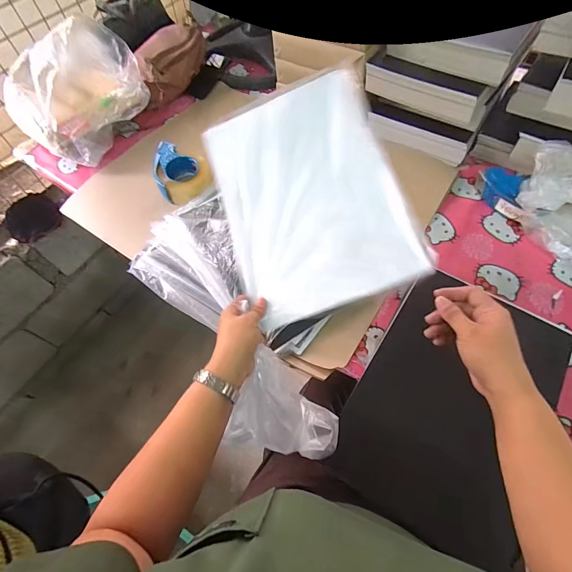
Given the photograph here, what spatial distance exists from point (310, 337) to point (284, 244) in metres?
0.18

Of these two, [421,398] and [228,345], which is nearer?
[228,345]

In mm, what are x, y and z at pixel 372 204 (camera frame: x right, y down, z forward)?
(128, -122, 492)

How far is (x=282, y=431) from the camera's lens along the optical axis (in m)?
0.44

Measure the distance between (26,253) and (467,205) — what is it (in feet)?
4.03

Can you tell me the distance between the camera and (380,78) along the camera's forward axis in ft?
2.48

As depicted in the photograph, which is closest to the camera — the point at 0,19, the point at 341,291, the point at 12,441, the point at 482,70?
the point at 341,291

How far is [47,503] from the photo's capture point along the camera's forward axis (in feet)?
1.52

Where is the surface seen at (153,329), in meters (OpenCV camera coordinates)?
(-0.490, 0.161, 1.224)

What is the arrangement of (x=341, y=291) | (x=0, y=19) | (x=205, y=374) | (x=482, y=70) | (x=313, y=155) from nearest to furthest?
(x=205, y=374)
(x=341, y=291)
(x=313, y=155)
(x=482, y=70)
(x=0, y=19)

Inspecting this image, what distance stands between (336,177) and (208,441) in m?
0.41

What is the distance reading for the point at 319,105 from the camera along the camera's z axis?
552 millimetres

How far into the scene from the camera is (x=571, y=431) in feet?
1.65

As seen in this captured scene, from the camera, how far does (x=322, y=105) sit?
54.9cm

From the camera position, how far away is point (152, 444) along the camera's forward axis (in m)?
0.37

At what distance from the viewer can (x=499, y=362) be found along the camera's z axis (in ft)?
1.13

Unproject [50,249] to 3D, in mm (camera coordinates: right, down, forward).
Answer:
(-763, -118, 1073)

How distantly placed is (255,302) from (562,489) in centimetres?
38.4

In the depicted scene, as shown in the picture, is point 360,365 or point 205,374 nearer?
point 205,374

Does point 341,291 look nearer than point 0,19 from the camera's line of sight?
Yes

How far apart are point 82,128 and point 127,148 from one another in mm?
108

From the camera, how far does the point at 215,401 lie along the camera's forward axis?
0.40 m

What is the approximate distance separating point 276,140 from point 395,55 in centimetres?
40.0
